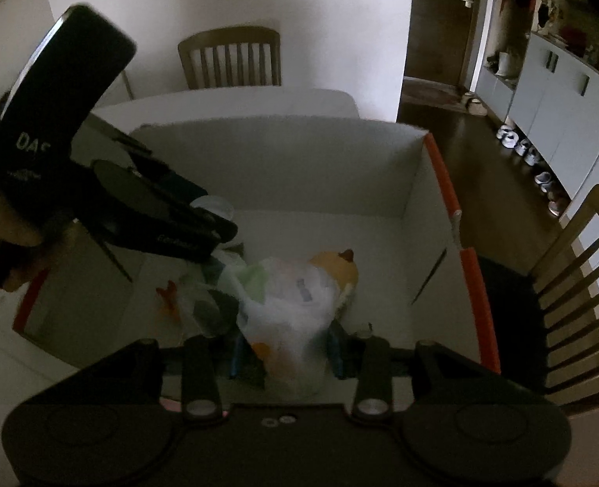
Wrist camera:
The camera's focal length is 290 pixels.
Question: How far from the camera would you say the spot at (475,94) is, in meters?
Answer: It's 2.16 m away.

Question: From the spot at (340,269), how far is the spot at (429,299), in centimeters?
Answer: Estimated: 7 cm.

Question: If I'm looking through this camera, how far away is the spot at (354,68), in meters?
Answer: That's 1.07 m.

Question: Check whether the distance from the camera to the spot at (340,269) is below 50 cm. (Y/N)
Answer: Y

